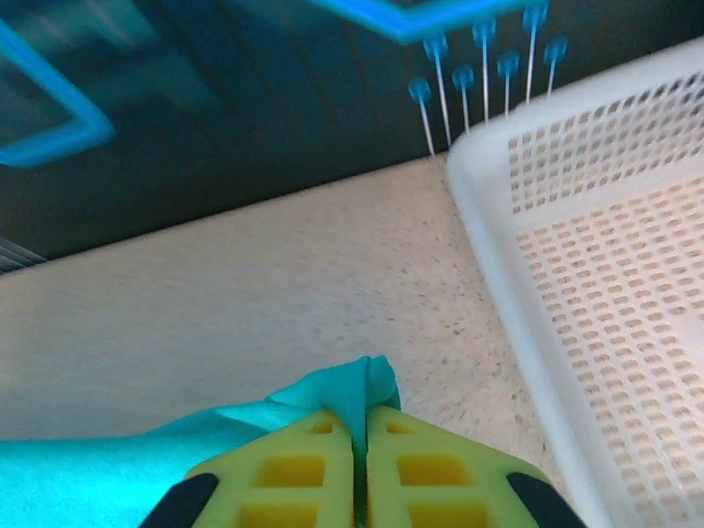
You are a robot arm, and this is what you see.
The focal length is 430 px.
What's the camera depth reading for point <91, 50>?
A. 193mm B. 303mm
B.
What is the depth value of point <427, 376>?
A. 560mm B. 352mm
B.
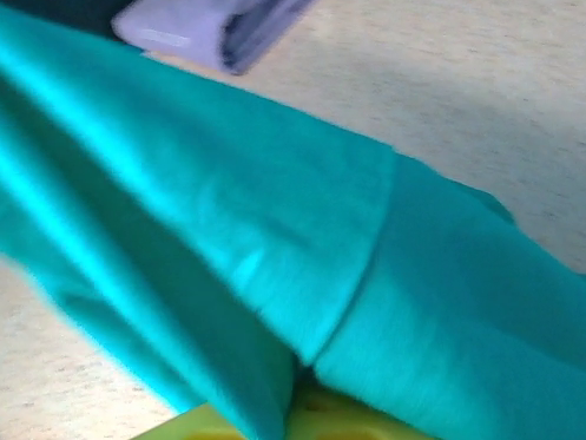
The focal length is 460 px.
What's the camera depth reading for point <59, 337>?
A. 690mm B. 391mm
B.
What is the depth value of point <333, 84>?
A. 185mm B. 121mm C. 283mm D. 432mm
D.
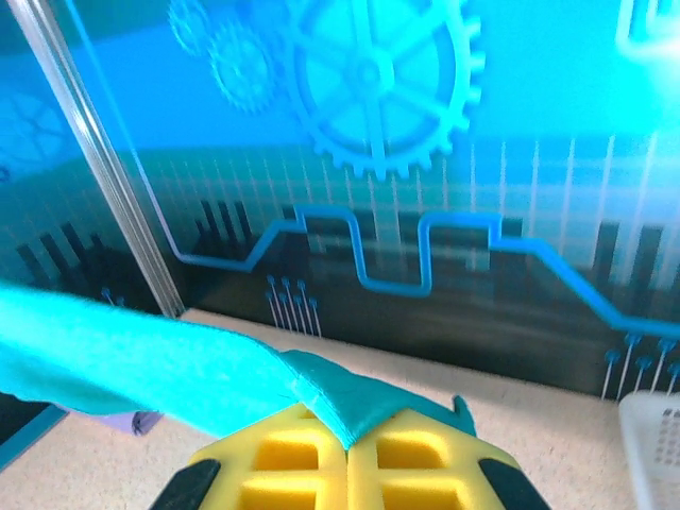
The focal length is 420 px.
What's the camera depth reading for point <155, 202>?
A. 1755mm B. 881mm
B.
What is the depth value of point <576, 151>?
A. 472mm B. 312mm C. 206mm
A.
